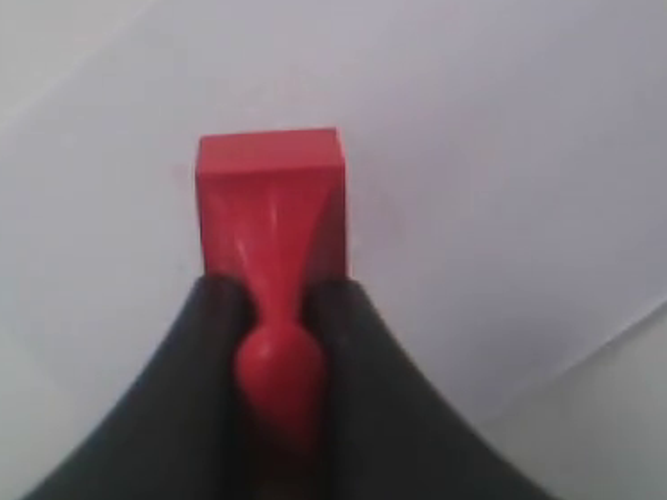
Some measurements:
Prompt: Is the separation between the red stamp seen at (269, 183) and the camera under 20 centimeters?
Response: Yes.

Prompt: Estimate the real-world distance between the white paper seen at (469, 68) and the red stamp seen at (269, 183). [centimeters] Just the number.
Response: 6.8

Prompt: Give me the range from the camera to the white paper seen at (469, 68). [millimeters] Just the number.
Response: 169

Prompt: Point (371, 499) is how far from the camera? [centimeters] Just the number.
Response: 7.8

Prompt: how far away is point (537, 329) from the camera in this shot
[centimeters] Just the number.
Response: 18.4

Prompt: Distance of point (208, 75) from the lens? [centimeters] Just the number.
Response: 16.8

